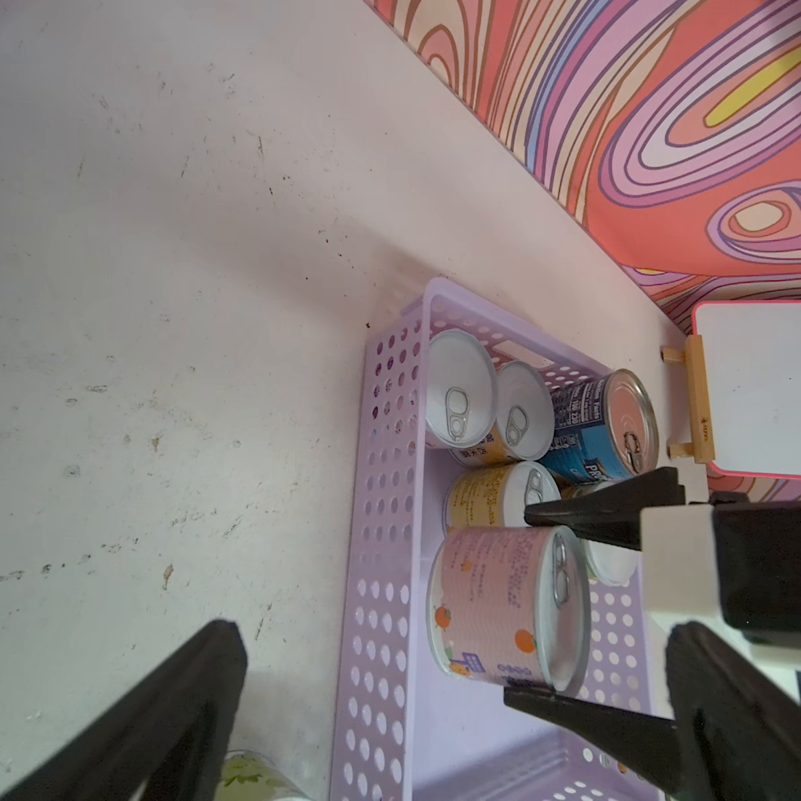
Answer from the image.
1. I'm trying to aim at the basket located at (431, 741) — tell me the sideways and up/down shift. Use cm. Positive means right and up.
-1.5, -24.5
2. For alignment with the can located at (506, 613), what lateral step should the arm take, in cm? Positive means right.
2.6
3. Along the gripper's axis, how far is the basket located at (431, 741) ahead of the jaws, in cm?
10.8
